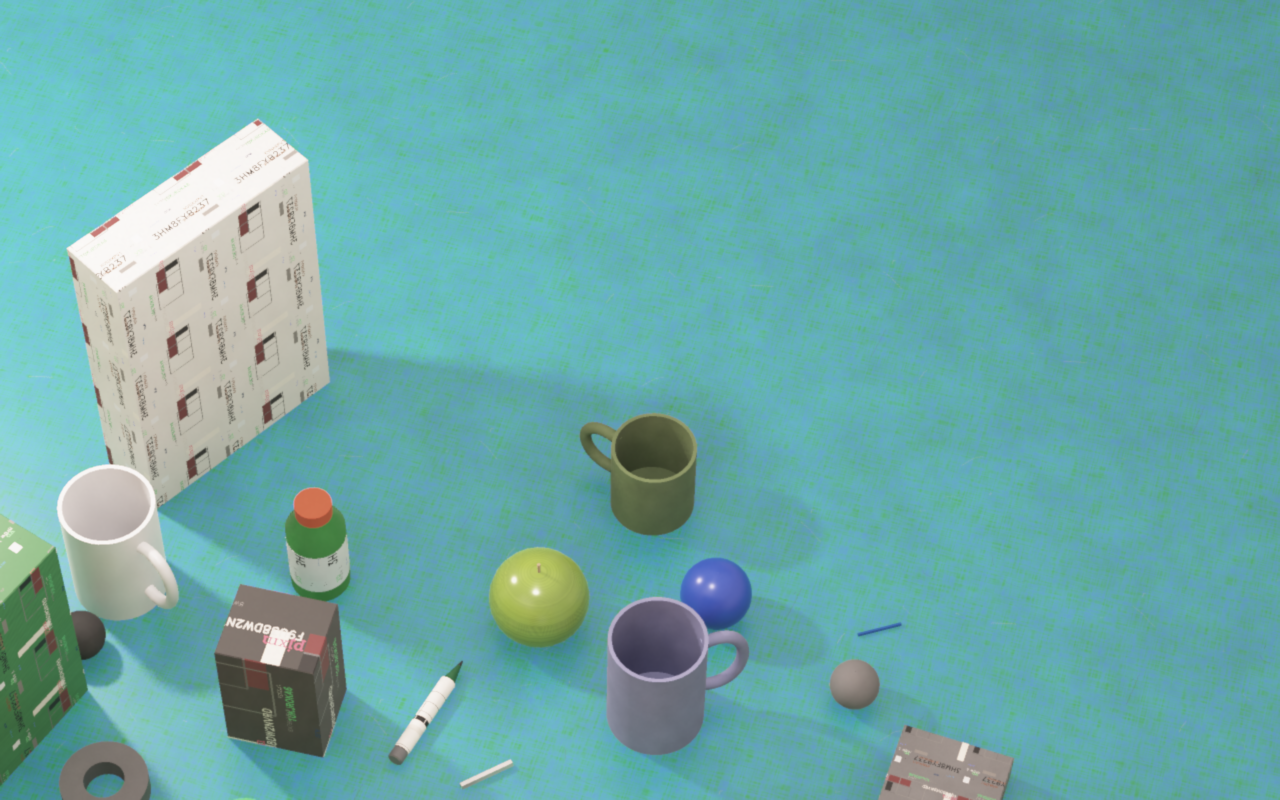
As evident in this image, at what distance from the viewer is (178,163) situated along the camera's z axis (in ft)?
9.57

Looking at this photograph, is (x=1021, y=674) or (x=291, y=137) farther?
(x=291, y=137)

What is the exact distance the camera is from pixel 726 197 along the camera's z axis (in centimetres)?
290.5

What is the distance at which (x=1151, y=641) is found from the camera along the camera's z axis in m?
2.63

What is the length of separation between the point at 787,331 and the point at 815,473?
0.501ft

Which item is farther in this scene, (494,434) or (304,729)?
(494,434)

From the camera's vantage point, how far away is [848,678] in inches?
100.73

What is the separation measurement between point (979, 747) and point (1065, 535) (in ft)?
0.79

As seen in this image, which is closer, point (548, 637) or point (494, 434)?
point (548, 637)

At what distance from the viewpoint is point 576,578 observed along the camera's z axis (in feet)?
8.47

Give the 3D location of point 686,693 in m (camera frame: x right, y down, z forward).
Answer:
(0.036, 0.226, 2.497)

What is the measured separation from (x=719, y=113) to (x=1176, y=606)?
64.7cm

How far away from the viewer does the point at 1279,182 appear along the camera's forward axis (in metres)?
2.93

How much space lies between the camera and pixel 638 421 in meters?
2.66

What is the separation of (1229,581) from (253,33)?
1037 mm

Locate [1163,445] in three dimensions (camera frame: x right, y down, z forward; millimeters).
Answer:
(444, 39, 2748)

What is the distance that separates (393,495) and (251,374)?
156 mm

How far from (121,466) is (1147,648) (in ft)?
2.75

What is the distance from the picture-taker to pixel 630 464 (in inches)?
106.59

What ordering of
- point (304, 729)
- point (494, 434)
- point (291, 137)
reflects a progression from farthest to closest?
point (291, 137), point (494, 434), point (304, 729)

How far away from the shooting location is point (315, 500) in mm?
2570

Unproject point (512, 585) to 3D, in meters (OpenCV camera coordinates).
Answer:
(-0.101, 0.147, 2.569)

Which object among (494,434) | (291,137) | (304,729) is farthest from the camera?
(291,137)
